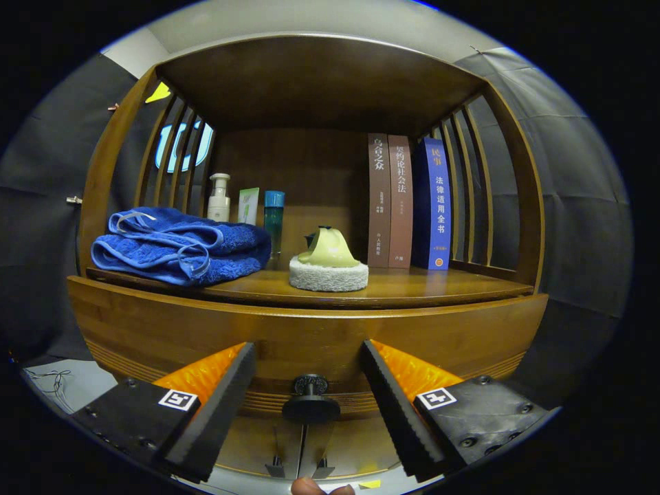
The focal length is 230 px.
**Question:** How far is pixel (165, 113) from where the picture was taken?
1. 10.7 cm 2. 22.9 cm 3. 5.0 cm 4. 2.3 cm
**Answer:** 2

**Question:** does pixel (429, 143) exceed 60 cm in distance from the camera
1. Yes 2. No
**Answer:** 2

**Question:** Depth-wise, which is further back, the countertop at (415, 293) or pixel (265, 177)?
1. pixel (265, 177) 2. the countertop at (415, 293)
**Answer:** 1

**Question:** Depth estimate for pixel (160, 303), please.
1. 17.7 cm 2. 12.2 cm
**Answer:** 2

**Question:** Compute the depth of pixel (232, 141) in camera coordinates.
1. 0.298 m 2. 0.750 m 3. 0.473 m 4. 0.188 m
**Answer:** 3

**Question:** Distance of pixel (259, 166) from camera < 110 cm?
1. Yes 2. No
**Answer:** 1

